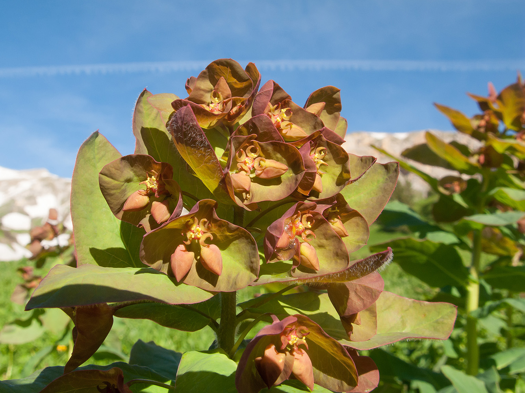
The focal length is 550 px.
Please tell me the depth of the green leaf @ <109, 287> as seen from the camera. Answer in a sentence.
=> The camera is 4.7 inches from the green leaf @ <109, 287>.
